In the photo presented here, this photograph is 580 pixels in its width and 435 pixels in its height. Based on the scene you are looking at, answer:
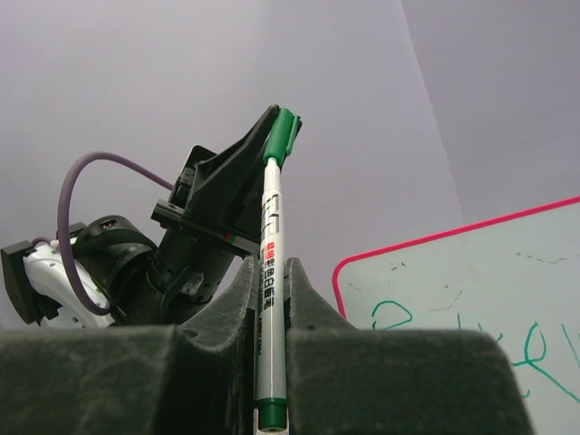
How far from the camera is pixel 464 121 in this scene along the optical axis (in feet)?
2.630

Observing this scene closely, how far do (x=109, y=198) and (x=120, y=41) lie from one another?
0.317m

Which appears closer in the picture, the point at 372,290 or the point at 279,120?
the point at 279,120

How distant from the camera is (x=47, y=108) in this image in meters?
0.679

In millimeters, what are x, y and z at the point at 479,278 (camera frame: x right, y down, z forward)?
(184, 57, 347)

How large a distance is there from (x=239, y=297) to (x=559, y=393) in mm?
359

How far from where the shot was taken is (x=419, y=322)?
0.353 meters

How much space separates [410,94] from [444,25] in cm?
15.9

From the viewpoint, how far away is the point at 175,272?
0.262m

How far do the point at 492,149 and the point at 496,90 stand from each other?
5.01 inches

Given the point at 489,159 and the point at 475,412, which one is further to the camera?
the point at 489,159

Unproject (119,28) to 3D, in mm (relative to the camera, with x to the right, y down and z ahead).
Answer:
(-347, -383, 702)

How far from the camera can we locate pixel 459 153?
0.856m

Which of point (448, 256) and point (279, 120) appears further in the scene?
point (448, 256)

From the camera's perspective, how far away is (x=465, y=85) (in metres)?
0.761

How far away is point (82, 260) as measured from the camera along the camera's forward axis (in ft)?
0.993

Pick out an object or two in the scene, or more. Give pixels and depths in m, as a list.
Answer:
- green marker (269, 263): 0.132 m

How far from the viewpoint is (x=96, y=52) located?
2.282 feet
